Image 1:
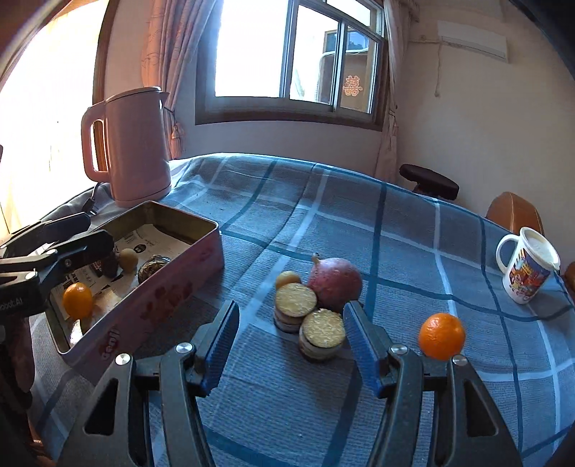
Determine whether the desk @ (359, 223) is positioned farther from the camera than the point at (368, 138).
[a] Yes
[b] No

b

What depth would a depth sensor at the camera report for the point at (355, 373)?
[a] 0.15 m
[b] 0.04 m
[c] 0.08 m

a

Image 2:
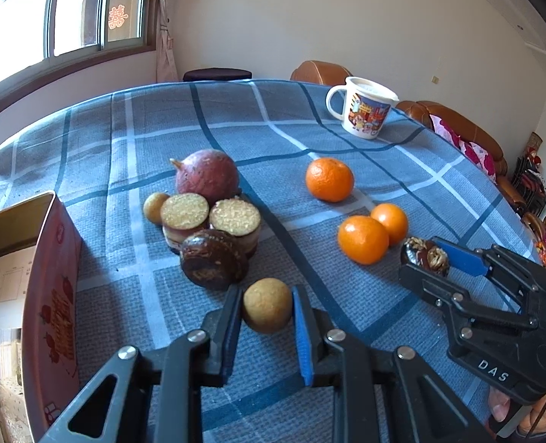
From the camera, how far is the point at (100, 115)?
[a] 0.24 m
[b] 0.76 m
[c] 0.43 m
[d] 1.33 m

a

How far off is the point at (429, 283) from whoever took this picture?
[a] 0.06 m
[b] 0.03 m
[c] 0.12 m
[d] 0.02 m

c

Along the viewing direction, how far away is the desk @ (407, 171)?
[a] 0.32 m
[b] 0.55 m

a

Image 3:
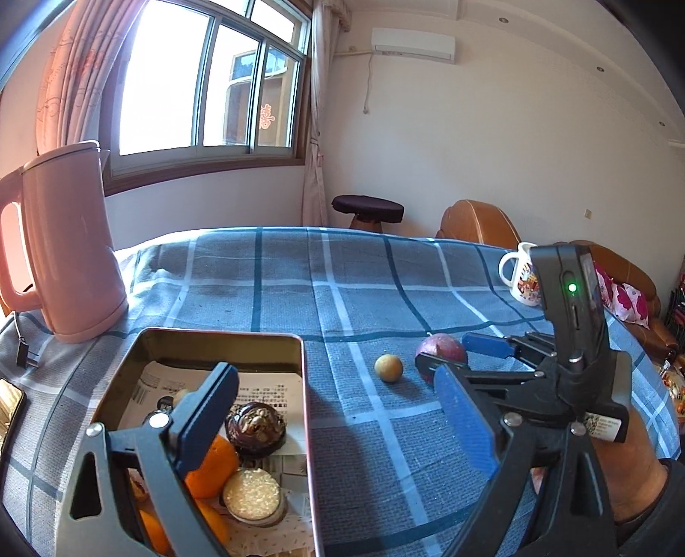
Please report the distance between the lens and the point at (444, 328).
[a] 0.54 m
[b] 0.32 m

b

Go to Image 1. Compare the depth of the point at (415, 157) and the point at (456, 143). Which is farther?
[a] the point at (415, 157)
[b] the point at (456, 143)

a

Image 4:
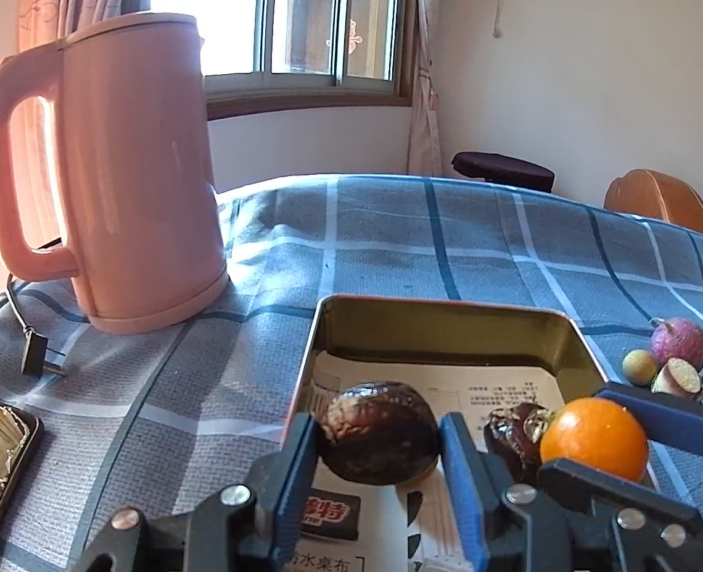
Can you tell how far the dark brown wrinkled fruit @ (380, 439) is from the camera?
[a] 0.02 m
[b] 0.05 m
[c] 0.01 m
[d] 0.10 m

d

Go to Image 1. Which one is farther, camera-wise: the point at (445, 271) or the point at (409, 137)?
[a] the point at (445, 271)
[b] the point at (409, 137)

b

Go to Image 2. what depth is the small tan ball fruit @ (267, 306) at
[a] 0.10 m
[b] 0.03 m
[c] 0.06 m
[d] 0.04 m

a

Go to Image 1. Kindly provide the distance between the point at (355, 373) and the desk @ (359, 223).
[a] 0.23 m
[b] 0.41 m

a

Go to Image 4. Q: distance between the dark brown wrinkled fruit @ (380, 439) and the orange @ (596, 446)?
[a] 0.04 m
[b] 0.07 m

b

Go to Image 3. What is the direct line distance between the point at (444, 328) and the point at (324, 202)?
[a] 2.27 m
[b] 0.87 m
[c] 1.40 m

a

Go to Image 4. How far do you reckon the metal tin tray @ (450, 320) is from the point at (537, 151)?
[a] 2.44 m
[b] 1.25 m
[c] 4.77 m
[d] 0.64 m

a

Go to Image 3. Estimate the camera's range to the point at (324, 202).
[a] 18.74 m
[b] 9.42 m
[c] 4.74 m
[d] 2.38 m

d

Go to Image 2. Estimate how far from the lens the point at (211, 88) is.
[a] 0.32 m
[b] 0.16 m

a

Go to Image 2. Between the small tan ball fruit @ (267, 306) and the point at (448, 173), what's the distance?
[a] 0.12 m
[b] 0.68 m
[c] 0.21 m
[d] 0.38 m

d

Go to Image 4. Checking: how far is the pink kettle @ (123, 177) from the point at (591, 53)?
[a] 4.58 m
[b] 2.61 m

b

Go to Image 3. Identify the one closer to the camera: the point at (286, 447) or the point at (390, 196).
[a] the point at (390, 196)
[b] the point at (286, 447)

b

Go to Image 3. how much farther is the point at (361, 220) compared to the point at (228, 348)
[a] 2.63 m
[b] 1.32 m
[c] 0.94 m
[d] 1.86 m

d

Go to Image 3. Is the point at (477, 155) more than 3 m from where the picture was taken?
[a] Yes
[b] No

b

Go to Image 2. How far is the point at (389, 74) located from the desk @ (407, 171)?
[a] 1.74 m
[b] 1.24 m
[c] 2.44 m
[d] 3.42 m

c

